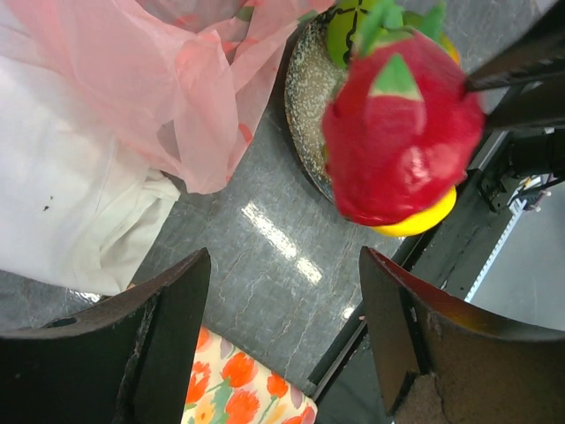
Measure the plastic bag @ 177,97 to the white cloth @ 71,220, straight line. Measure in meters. 0.122
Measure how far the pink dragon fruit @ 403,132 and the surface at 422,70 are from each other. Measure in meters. 0.035
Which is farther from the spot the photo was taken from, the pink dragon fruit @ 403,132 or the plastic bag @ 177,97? plastic bag
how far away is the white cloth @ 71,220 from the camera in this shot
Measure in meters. 0.250
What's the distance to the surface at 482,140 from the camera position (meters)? 0.550
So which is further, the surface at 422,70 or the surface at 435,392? surface at 422,70
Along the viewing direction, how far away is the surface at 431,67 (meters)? 0.179
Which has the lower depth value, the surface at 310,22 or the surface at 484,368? surface at 484,368
